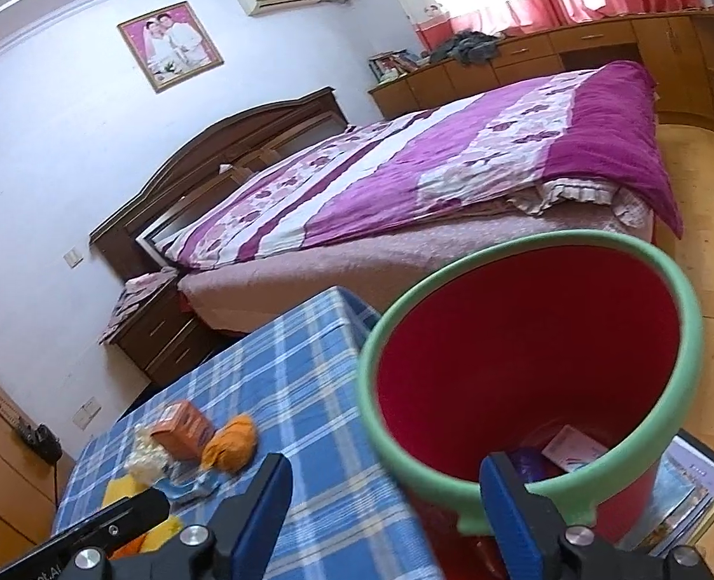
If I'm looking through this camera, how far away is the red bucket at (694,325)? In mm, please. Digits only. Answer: 157
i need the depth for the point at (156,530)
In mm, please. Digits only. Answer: 270
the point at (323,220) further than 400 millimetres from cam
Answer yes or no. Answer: yes
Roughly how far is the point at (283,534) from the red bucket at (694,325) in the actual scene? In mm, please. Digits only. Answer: 297
